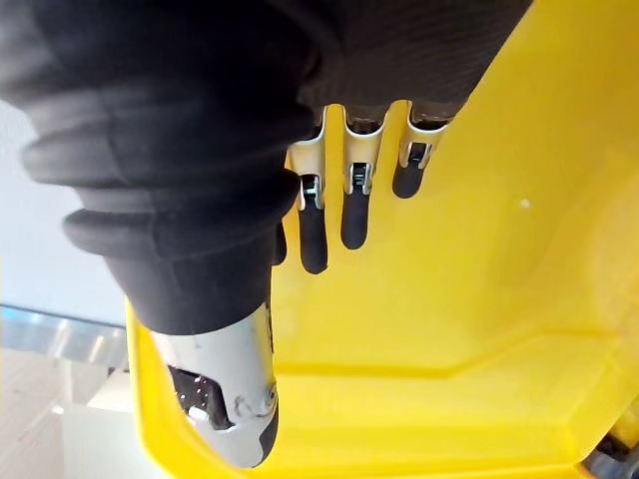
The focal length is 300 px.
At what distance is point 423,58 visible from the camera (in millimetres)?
63

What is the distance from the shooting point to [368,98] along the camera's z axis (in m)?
0.074

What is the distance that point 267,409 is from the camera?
3.32 inches

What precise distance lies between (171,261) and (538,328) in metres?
0.241

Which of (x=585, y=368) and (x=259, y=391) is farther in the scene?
(x=585, y=368)

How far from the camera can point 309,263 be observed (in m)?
0.155

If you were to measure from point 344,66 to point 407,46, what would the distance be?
0.012 metres

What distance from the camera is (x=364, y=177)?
135 millimetres

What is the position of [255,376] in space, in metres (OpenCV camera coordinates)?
(-0.015, 0.032, 0.075)

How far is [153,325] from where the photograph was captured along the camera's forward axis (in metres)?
0.060

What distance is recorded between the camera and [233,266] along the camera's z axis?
0.057 metres

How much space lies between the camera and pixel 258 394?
7.9cm

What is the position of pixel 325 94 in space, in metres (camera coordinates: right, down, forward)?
(0.003, -0.036, 0.069)

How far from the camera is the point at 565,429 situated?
8.93 inches

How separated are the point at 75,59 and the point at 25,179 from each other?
163 mm

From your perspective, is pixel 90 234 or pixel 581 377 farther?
pixel 581 377

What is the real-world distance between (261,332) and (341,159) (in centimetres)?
9.9

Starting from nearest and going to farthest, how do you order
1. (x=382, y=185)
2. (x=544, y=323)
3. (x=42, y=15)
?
1. (x=42, y=15)
2. (x=382, y=185)
3. (x=544, y=323)

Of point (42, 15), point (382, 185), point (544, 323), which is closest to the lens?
point (42, 15)

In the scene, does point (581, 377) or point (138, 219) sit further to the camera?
point (581, 377)

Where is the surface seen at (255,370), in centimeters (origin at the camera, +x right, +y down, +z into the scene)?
(-1.5, 3.0, 7.4)

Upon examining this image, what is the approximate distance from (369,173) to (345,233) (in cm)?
3.5

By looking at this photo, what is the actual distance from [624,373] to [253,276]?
275 mm
